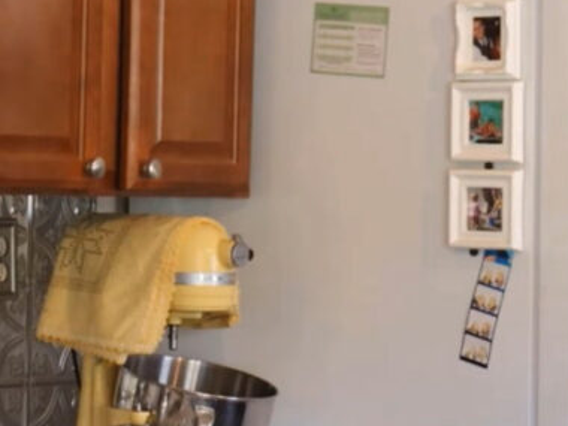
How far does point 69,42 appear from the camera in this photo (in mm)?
3332

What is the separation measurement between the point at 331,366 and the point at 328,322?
8cm

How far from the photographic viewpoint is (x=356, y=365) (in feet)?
11.6

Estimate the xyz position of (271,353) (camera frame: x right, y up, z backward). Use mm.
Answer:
(-23, -250, -3625)

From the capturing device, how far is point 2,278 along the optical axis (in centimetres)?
367

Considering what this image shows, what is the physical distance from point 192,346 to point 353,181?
1.57 ft

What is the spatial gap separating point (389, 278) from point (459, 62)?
392 millimetres

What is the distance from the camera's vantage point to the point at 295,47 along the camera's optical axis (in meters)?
3.59

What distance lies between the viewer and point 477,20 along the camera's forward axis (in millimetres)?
3385

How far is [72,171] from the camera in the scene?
132 inches

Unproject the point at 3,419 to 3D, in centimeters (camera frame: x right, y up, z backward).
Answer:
(-50, -37, -368)

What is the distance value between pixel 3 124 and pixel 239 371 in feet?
2.14

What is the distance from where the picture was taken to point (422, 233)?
11.3ft

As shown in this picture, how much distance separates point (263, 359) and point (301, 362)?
0.26 feet

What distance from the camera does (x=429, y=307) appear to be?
135 inches

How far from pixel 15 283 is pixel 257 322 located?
1.45 ft

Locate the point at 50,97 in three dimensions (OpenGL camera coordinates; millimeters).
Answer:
(-375, 185, -3310)

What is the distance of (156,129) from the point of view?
345cm
